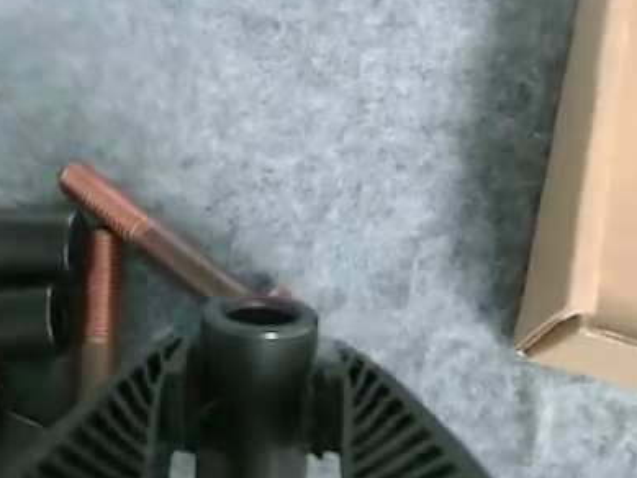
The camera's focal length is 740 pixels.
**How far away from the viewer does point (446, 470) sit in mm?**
approx. 97 mm

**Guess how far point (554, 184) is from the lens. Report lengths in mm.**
approx. 179 mm

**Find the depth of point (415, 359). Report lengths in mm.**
approx. 181 mm

